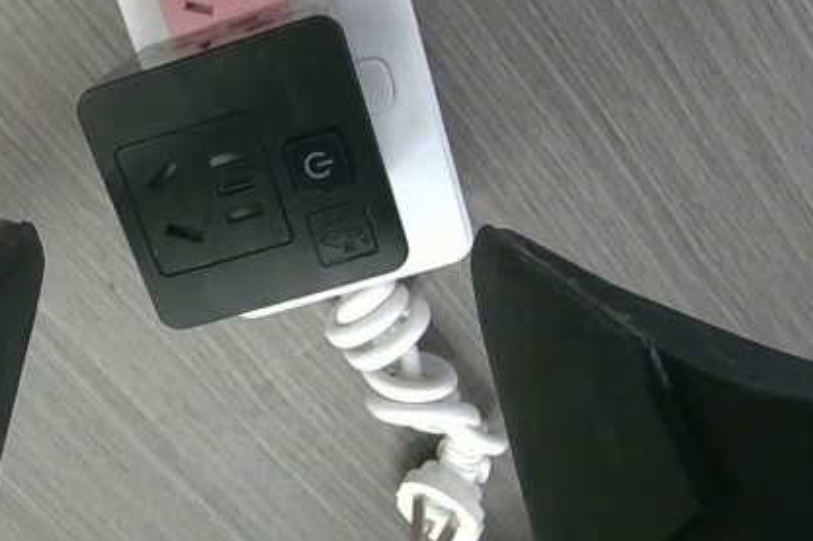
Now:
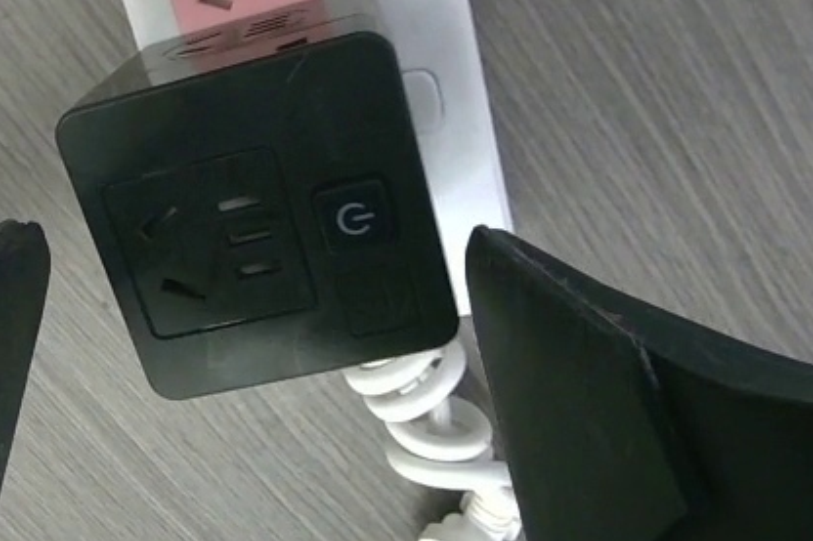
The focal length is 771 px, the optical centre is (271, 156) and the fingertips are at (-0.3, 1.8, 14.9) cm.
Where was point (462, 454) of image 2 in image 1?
[430, 395]
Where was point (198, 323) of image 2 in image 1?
[197, 261]
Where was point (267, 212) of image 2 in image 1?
[249, 165]
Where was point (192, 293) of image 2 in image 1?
[191, 236]
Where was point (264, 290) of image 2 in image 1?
[249, 230]
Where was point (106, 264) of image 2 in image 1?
[121, 216]
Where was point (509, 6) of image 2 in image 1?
[449, 5]
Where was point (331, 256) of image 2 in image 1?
[301, 198]
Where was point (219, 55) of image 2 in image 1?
[204, 44]
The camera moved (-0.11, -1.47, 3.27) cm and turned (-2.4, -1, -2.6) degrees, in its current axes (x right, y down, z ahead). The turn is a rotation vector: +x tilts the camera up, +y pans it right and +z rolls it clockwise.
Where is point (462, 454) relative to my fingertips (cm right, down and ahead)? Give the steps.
Match in image 1: (430, 395)
Lens distortion: small
Without the rotation = (430, 395) rotated by (2.4, 1, 2.6) degrees = (432, 368)
Shift in y = 368 - 454 = -86 px
Pixels from centre = 368 - 156 = 212 px
Depth = (focal length * move down - pixels from centre * move ahead) / shift = (771 * (-1.47) - 212 * 3.27) / (-86) = (-1133.37 - 693.24) / (-86) = -1826.61 / (-86) = 21.2 cm
Right of the camera = (x - centre x) * depth / focal length = (462 - 271) * 21.2 / 771 = 5.3 cm
Down from the camera = (y - centre y) * depth / focal length = (454 - 156) * 21.2 / 771 = 8.2 cm
From the fingertips = (right, down, depth) - fingertips = (5.3, 8.2, 21.2) - (-0.3, 1.8, 14.9) = (5.6, 6.4, 6.3) cm
Would closing now pinch that exact spot? no
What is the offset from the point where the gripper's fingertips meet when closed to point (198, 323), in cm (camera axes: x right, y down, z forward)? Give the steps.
Match in image 1: (197, 261)
Lens distortion: small
Without the rotation = (197, 261) rotated by (2.4, 1, 2.6) degrees = (207, 225)
Shift in y = 225 - 323 = -98 px
Pixels from centre = 225 - 156 = 69 px
Depth = (focal length * move down - pixels from centre * move ahead) / shift = (771 * (-1.47) - 69 * 3.27) / (-98) = (-1133.37 - 225.63) / (-98) = -1359 / (-98) = 13.9 cm
Right of the camera = (x - centre x) * depth / focal length = (198 - 271) * 13.9 / 771 = -1.3 cm
Down from the camera = (y - centre y) * depth / focal length = (323 - 156) * 13.9 / 771 = 3.0 cm
From the fingertips = (right, down, depth) - fingertips = (-1.3, 3.0, 13.9) - (-0.3, 1.8, 14.9) = (-1.0, 1.2, -1.0) cm
Would closing now pinch that exact spot? yes
